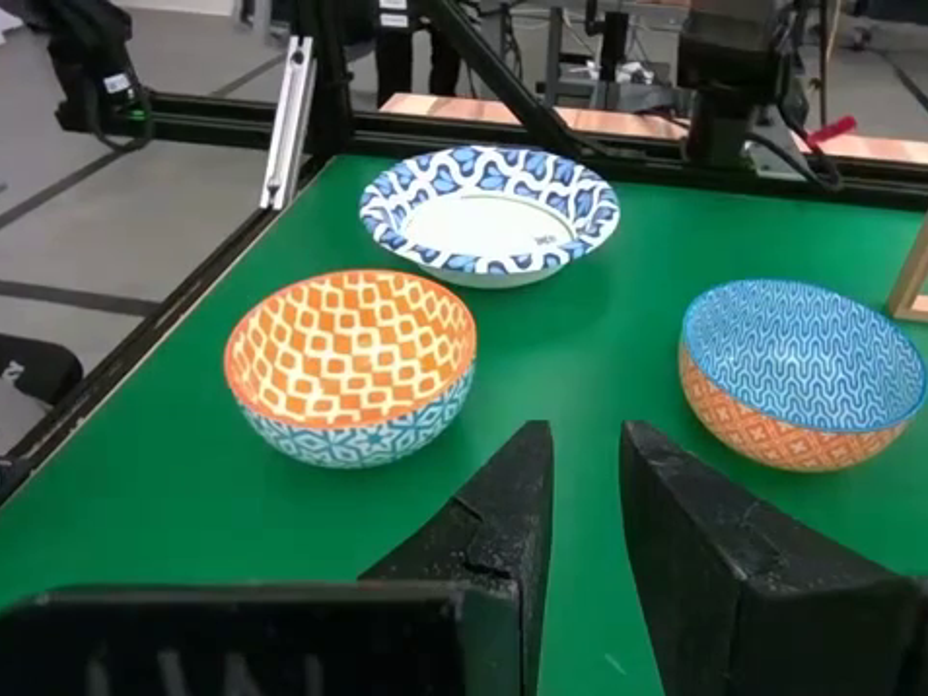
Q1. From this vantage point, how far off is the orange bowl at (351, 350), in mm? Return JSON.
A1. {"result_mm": 360}

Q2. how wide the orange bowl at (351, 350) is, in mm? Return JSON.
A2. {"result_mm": 111}

